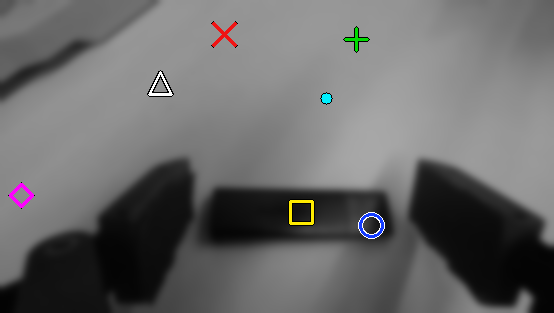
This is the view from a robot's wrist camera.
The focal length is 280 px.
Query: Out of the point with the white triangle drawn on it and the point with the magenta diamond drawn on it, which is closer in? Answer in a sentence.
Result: The point with the magenta diamond drawn on it is closer.
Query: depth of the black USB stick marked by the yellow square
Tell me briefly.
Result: 3.9 inches.
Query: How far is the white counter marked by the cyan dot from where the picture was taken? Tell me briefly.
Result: Maybe 5.2 inches.
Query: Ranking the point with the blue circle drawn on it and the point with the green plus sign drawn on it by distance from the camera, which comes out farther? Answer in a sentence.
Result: My answer is the point with the green plus sign drawn on it.
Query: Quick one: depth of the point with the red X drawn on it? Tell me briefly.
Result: 5.9 inches.
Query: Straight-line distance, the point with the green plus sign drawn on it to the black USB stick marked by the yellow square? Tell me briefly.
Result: ~4.1 inches
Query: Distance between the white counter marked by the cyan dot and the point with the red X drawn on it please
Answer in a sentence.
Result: I get 2.6 inches.
